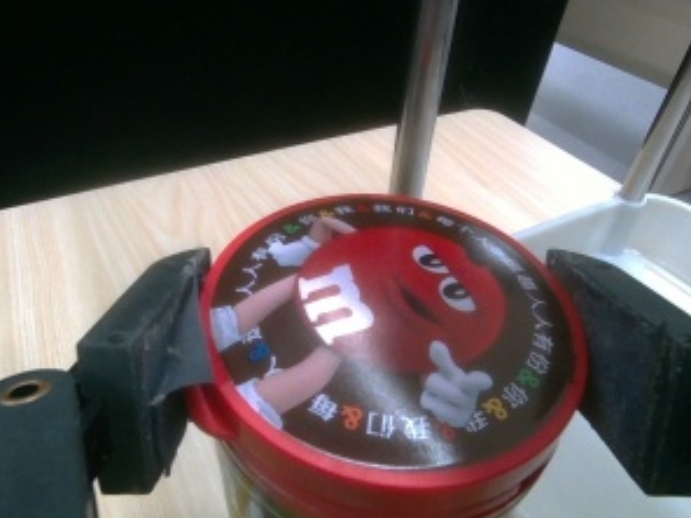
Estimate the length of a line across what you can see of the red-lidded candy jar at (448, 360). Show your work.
True span: about 5.7 cm
Endpoints: (214, 357), (585, 362)
Span in pixels = sqrt((585 - 214)^2 + (362 - 357)^2) = 371 px
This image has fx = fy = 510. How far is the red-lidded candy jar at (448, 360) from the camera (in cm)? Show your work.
Depth = focal length * true span / span in pixels = 510 * 5.7 / 371 = 7.8 cm
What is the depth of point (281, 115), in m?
0.777
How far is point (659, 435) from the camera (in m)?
0.069
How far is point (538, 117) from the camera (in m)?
1.717
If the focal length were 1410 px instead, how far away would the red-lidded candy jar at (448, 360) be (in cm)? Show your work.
Depth = focal length * true span / span in pixels = 1410 * 5.7 / 371 = 21.7 cm
